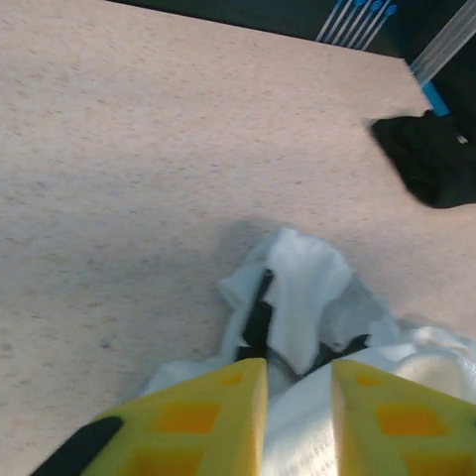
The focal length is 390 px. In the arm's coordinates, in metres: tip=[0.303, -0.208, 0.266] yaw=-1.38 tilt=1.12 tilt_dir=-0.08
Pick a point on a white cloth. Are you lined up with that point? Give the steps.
White cloth: pixel (320, 301)
Spot straight below the gripper: (130, 448)
Gap right in the picture ≈ 0.123 m
Gap up in the picture ≈ 0.117 m
Picture right, in the arm's axes = (cos(yaw), sin(yaw)) = (cos(-1.38), sin(-1.38)) = (0.190, -0.982)
Picture up, in the arm's axes = (-sin(yaw), cos(yaw)) = (0.982, 0.190)
Move = gap right · picture right + gap up · picture up = 0.123 · (0.190, -0.982) + 0.117 · (0.982, 0.190) = (0.138, -0.099) m
New position = tip + move = (0.303, -0.208) + (0.138, -0.099) = (0.441, -0.307) m
Distance to move = √(0.138² + (-0.099)²) = 0.170 m
Lined up (within 0.02 m)? 0.170 ≥ 0.02, so no
